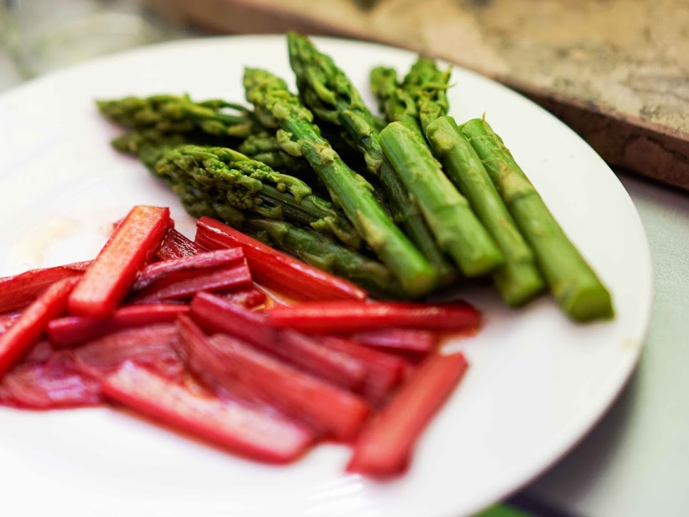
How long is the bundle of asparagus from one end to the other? roughly 5.9 in
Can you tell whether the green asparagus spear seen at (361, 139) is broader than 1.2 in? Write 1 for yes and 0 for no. 0
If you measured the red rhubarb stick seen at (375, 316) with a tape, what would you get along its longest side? roughly 2.1 in
